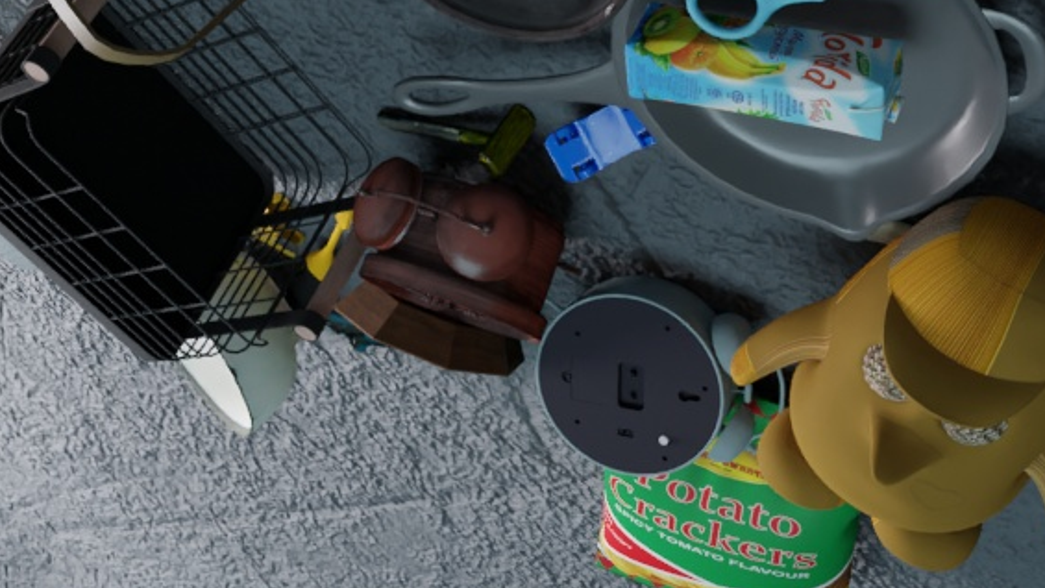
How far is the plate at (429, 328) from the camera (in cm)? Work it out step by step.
Edge pixels: (342, 298), (516, 369)
Actual size parallel to the image plane: about 12.4 cm
Size in the image = sqrt((516 - 342)^2 + (369 - 298)^2) = 188 px
Focal length: about 1700 px
Depth = focal length * actual size / size in the image = 1700 * 12.4 / 188 = 112.1 cm
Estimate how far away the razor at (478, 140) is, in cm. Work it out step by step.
Edge pixels: (379, 121), (535, 118)
Actual size parallel to the image plane: about 9.2 cm
Size in the image = sqrt((535 - 379)^2 + (121 - 118)^2) = 156 px
Depth = focal length * actual size / size in the image = 1700 * 9.2 / 156 = 100.3 cm
